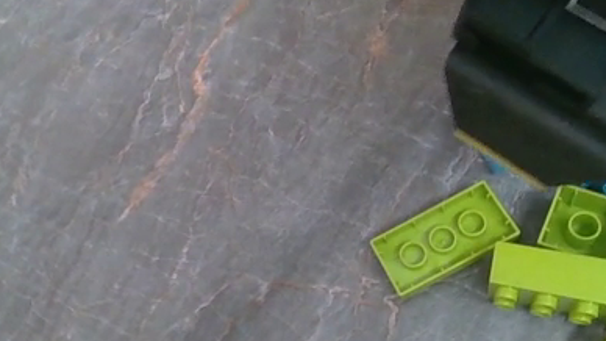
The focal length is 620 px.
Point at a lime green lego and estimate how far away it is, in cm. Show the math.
Position in the image: (452, 235)
Edges: (385, 270), (503, 208)
Size in the image = √((503 − 385)² + (270 − 208)²) = 133 px
Actual size ≈ 6.4 cm
Depth = focal length × actual size ÷ size in the image = 620 × 6.4 ÷ 133 = 29.8 cm
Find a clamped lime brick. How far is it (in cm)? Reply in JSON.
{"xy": [588, 222], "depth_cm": 27.6}
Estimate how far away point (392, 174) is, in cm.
33.1
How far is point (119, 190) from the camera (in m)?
0.380
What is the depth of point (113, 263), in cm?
36.1
